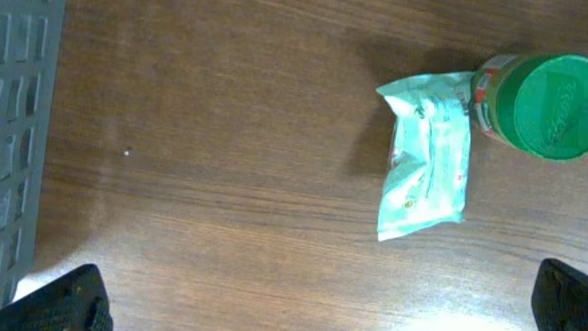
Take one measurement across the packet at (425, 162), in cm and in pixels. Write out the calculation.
Real size ≈ 11.3 cm
Endpoints: (424, 75), (426, 227)
Size in pixels = sqrt((426 - 424)^2 + (227 - 75)^2) = 152 px
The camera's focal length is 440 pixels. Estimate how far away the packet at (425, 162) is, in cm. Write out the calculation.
Depth = focal length * real size / size in pixels = 440 * 11.3 / 152 = 32.7 cm
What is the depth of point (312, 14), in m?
0.331
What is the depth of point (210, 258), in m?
0.361
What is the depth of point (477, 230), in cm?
36.7
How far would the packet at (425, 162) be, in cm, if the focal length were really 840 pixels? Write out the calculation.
Depth = focal length * real size / size in pixels = 840 * 11.3 / 152 = 62.4 cm
